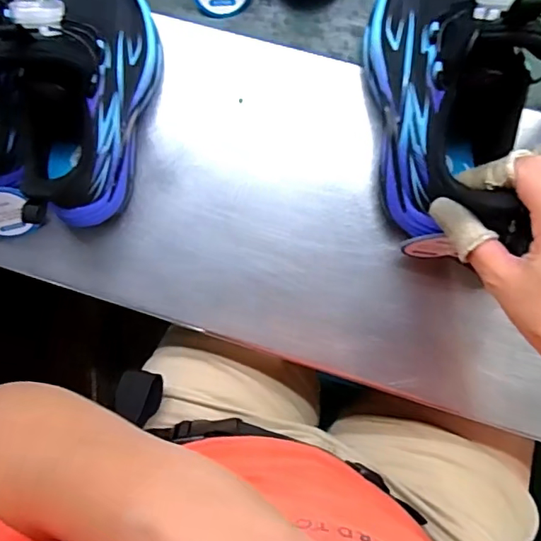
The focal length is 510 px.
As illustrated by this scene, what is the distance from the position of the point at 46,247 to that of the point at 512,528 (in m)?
0.45

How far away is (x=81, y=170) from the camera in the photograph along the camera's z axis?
0.35 metres

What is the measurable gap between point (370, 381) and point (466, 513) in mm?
134

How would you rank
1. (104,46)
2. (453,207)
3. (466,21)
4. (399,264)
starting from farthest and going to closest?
(399,264), (104,46), (453,207), (466,21)

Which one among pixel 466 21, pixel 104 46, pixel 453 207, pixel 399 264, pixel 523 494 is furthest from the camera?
pixel 523 494

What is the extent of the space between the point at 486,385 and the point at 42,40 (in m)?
0.39

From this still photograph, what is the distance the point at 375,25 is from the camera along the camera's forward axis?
0.38 meters

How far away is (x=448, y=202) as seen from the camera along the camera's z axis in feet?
1.06

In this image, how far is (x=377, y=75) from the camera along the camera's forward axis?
1.221ft

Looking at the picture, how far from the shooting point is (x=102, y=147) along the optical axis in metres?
0.36

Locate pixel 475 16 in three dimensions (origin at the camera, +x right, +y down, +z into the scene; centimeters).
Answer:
(11.1, -13.9, 28.8)

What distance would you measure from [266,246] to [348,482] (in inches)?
7.18

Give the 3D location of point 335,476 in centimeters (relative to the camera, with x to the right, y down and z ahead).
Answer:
(4.4, 14.3, 35.6)

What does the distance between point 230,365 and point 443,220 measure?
0.736 ft

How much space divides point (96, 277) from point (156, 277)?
0.164 ft

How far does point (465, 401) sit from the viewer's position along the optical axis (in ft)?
1.32

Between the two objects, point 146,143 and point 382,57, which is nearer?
point 382,57

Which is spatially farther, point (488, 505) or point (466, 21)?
point (488, 505)

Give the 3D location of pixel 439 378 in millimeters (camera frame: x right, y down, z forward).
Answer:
(130, 84, 405)

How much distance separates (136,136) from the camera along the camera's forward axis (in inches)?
16.12

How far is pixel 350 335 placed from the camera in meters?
0.40

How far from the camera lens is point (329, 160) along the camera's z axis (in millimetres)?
423

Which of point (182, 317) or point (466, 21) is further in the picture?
point (182, 317)
